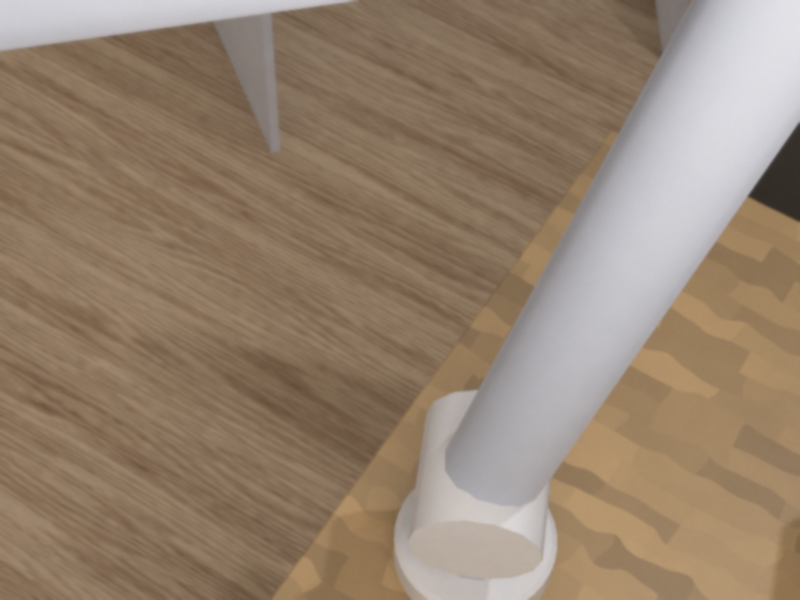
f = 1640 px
1. quick q: pixel <587, 13> under 6.9 ft from the cam? True or false?
false
2. What's the z-distance of pixel <529, 406> from the camera? (in feet) Leave out the unit.
3.2
3. From where this photo was taken, how far away is pixel <492, 55>? (in feet) Leave out the unit.
8.9
4. does pixel <135, 362> sit closer to the lens than pixel <436, 438> does
True or false?
false
5. Which is the more faraway one, pixel <459, 534> or pixel <168, 143>?
pixel <168, 143>
